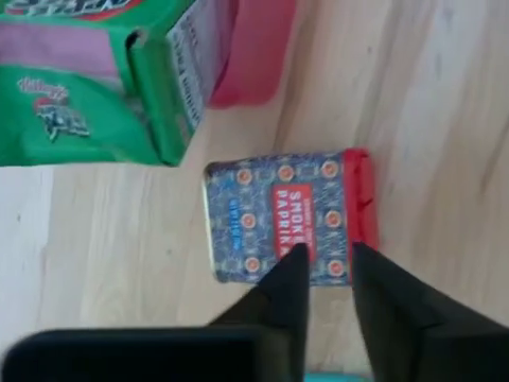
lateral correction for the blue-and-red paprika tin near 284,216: left
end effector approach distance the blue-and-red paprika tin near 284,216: 2.4 in
